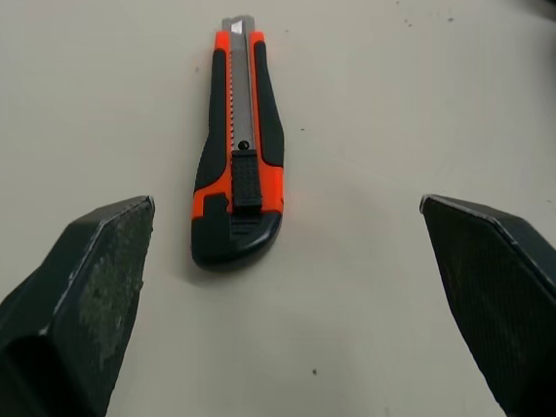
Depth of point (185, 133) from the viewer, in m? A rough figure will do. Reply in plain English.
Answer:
The camera is separated from point (185, 133) by 0.19 m.
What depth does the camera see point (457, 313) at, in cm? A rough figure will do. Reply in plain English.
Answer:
From where the picture was taken, point (457, 313) is about 8 cm away.
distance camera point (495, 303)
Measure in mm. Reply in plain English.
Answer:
The depth of point (495, 303) is 71 mm.
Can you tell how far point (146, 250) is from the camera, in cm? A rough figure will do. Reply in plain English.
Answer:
The distance from the camera to point (146, 250) is 10 cm.
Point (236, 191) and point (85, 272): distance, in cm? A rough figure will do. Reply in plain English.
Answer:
The estimated distance from point (85, 272) to point (236, 191) is 10 cm.
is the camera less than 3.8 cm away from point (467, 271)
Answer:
Nope
